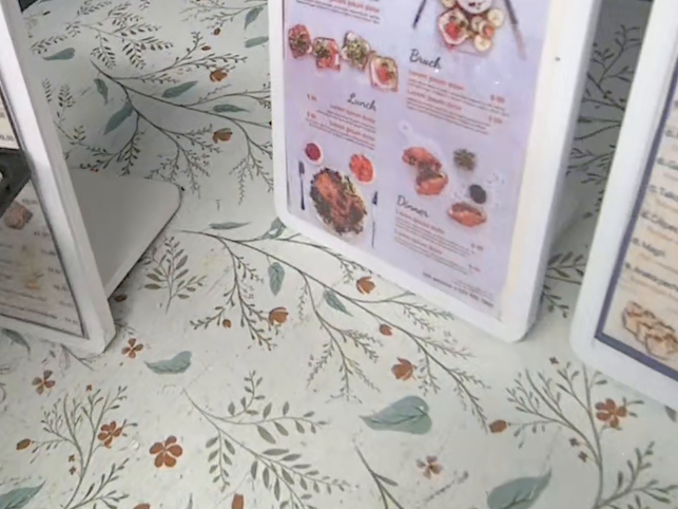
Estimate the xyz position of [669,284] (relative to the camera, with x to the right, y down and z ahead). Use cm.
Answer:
(13.8, 1.0, 32.7)

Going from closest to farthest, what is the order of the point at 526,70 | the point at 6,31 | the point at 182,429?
the point at 6,31 < the point at 526,70 < the point at 182,429

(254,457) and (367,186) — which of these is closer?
(254,457)

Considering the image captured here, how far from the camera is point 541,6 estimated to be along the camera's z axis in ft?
0.95

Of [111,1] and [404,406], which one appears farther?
[111,1]

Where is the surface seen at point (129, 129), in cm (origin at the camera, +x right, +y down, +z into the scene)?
(-16.9, -9.4, 54.2)

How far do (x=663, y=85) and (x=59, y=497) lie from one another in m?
0.33

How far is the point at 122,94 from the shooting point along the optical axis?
0.57 meters

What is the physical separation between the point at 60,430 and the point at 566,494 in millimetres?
256

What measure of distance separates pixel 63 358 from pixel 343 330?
167mm

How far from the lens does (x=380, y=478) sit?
0.35 m

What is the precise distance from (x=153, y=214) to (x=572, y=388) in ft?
0.91

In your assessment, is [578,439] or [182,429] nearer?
[578,439]

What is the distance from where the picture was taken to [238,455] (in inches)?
14.42

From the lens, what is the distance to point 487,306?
0.38 metres

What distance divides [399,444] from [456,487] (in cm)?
3.2

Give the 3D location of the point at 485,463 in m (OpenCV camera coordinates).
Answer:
(0.065, 0.088, 0.352)

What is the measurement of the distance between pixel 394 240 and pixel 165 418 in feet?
0.51

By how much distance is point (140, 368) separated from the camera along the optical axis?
15.95 inches

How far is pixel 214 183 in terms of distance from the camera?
493 millimetres

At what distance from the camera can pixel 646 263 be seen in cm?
32.8

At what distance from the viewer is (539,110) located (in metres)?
0.31

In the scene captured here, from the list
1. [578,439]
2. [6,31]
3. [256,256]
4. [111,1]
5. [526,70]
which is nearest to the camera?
[6,31]
